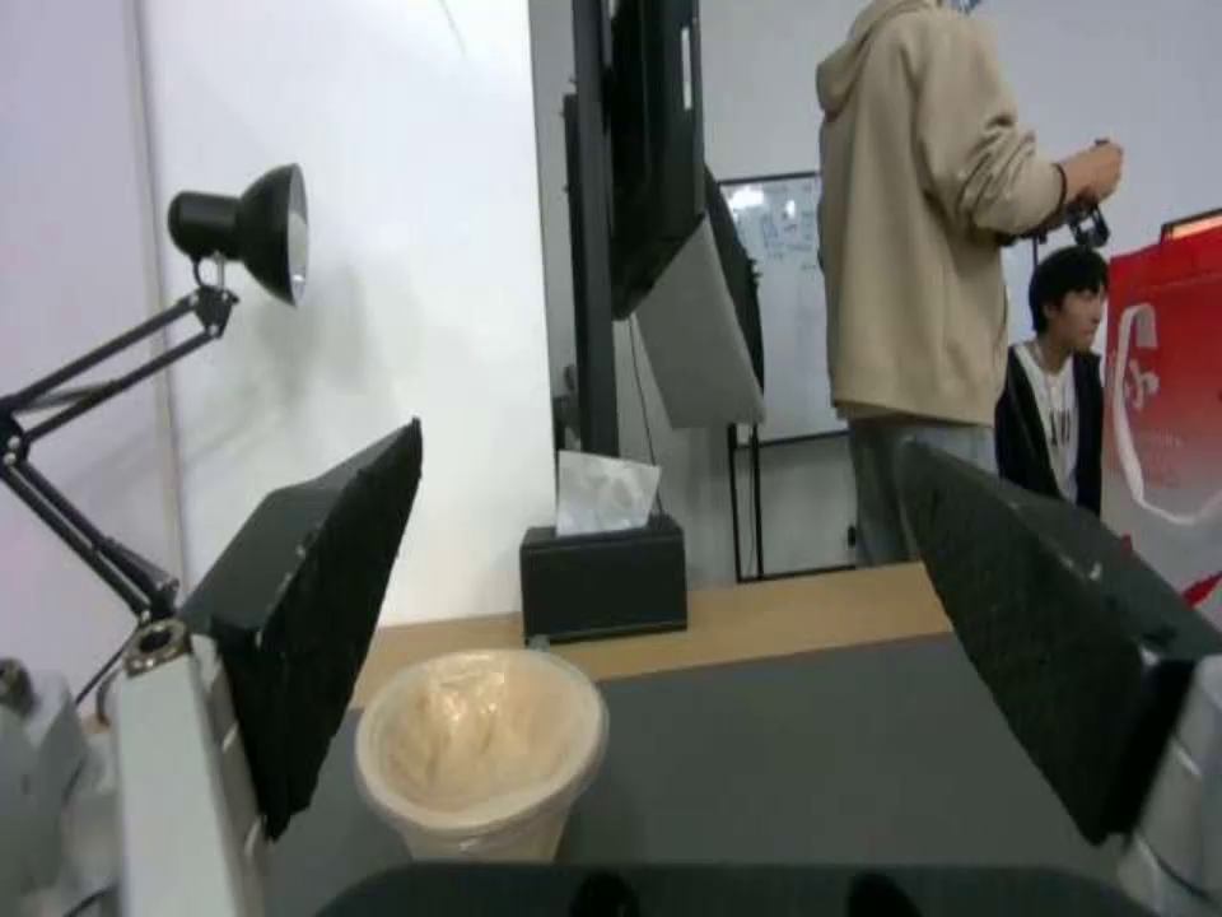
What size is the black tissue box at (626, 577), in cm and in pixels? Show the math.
Real size ≈ 19.5 cm
Opposite edges: (522, 588), (685, 571)
Size in the image = √((685 − 522)² + (588 − 571)²) = 164 px
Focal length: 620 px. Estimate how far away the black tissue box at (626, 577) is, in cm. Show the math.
Distance = focal length × real size ÷ size in the image = 620 × 19.5 ÷ 164 = 73.7 cm
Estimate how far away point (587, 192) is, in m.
1.059
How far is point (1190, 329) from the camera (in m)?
0.464
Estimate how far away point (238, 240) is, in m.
0.682
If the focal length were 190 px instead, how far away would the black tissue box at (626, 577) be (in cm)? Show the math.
Distance = focal length × real size ÷ size in the image = 190 × 19.5 ÷ 164 = 22.6 cm
